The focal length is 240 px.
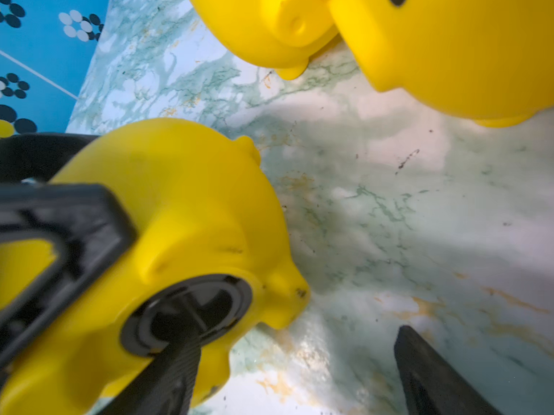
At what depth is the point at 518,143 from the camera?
0.093 m

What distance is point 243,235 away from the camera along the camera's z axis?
3.15 inches

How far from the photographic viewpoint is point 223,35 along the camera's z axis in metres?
0.126

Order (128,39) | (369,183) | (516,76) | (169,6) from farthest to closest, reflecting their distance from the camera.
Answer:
(128,39), (169,6), (369,183), (516,76)

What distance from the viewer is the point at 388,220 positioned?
0.115 m

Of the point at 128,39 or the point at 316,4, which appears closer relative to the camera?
the point at 316,4

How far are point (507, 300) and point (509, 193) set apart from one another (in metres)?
0.039

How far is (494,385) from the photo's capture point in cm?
8.5

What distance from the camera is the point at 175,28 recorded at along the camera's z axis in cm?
28.0

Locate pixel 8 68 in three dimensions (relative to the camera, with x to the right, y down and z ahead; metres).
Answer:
(-0.439, -0.213, 0.420)

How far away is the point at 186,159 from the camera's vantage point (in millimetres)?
83

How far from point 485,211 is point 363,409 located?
3.74 inches

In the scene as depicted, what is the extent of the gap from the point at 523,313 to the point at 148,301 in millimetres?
128

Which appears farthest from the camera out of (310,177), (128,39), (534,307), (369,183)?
(128,39)

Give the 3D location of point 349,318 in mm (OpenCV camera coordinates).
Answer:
(35, 50, 117)

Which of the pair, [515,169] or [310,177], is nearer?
[515,169]

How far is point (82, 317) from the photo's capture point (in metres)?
0.068

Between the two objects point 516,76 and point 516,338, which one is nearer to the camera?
point 516,76

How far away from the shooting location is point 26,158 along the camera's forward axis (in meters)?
0.138

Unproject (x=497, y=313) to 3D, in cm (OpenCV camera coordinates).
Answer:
(8.3, 3.7, 8.8)

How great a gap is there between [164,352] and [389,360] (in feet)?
0.296

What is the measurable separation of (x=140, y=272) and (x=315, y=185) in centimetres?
9.9

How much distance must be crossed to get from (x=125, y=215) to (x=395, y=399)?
0.121 meters
